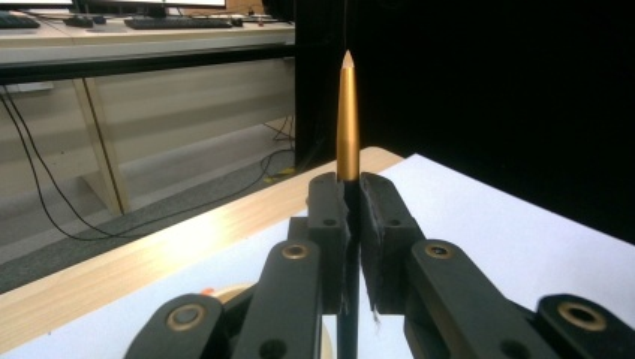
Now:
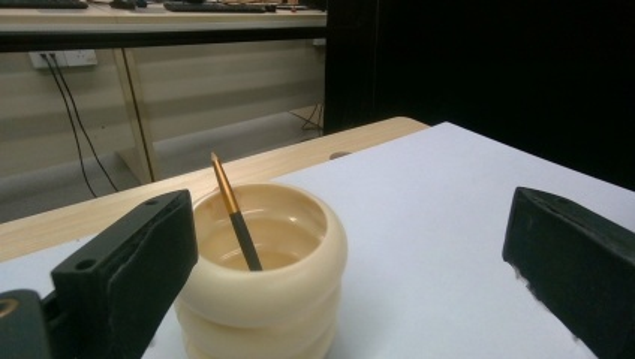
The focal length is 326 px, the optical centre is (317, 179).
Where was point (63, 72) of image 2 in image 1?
[14, 98]
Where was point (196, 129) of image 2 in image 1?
[164, 148]
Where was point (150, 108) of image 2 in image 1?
[113, 130]
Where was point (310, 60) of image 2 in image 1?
[280, 73]
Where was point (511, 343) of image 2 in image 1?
out of view
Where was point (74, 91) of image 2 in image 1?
[27, 117]
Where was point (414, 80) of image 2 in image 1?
[382, 96]
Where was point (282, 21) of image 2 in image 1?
[249, 37]
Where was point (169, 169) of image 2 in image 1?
[136, 189]
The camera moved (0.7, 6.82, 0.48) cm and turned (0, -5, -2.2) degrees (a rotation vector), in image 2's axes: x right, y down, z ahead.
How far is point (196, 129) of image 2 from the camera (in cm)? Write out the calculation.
Match in image 1: (164, 148)
Lens distortion: small
Corrected for the turn = (164, 148) rotated by (0, 5, 2.2) degrees = (199, 144)
Shift in y = 144 − 129 = 15 px
Pixels from centre = 144 − 179 = -35 px
Depth = (focal length × move down − pixels from centre × move ahead) / shift = (326 × 6.82 − (-35) × 0.48) / 15 = (2223.32 − (-16.8)) / 15 = 2240.12 / 15 = 149.3 cm
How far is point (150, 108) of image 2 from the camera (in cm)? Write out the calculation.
Match in image 1: (113, 130)
Lens distortion: small
Corrected for the turn = (113, 130) rotated by (0, 5, 2.2) degrees = (153, 125)
Shift in y = 125 − 108 = 17 px
Pixels from centre = 125 − 179 = -54 px
Depth = (focal length × move down − pixels from centre × move ahead) / shift = (326 × 6.82 − (-54) × 0.48) / 17 = (2223.32 − (-25.92)) / 17 = 2249.24 / 17 = 132.3 cm
